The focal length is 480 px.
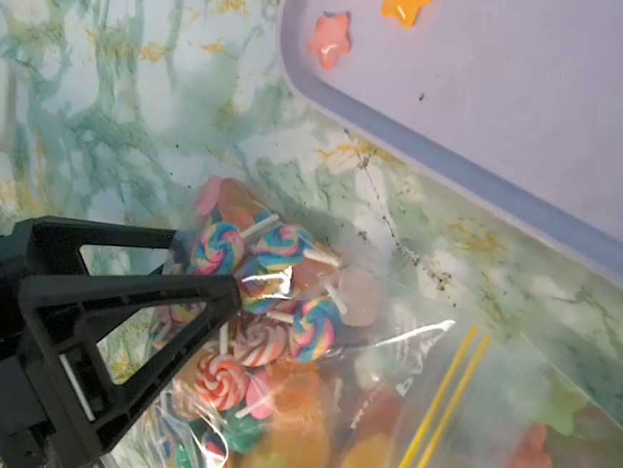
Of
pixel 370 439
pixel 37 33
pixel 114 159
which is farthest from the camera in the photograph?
pixel 37 33

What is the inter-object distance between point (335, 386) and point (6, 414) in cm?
12.3

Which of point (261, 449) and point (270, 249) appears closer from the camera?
point (261, 449)

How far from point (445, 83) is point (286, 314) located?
0.105 m

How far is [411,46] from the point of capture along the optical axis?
0.198 meters

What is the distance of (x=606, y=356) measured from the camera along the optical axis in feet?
0.501

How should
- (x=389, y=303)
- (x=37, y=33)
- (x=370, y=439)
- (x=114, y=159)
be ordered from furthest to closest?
(x=37, y=33), (x=114, y=159), (x=389, y=303), (x=370, y=439)

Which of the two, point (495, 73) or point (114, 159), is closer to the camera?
point (495, 73)

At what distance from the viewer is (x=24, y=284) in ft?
0.560

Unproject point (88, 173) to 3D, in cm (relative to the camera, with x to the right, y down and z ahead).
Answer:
(-16.0, -3.9, 35.2)

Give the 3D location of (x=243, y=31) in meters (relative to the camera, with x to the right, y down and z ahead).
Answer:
(-0.035, -0.096, 0.261)

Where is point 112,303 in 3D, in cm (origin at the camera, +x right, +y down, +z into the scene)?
(-8.0, 2.7, 19.1)

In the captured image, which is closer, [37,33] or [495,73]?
[495,73]

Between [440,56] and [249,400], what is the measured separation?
0.150m

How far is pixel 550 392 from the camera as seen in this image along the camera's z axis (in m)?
0.148

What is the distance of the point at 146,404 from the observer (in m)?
0.193

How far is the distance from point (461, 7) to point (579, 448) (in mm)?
147

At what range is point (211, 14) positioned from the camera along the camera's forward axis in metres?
0.277

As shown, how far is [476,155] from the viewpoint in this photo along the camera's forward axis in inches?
7.08

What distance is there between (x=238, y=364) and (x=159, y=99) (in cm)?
17.1

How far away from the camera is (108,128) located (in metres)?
0.337

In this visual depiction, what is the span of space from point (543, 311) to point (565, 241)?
24mm

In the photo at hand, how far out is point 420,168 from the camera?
0.187 meters
